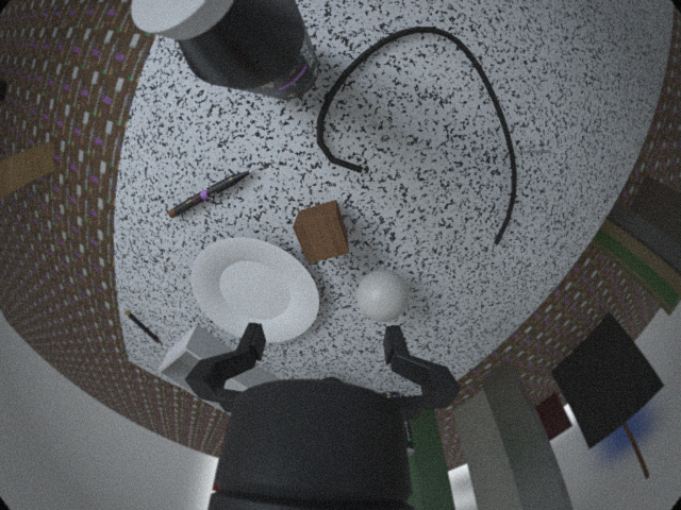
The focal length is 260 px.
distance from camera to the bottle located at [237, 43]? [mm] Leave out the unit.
64

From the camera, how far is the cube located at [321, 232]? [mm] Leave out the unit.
222

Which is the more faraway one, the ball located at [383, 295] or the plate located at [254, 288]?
plate

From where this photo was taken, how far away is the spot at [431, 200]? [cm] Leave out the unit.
24.7

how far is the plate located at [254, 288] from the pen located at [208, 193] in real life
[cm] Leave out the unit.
12.4

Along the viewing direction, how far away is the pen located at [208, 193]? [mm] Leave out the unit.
230

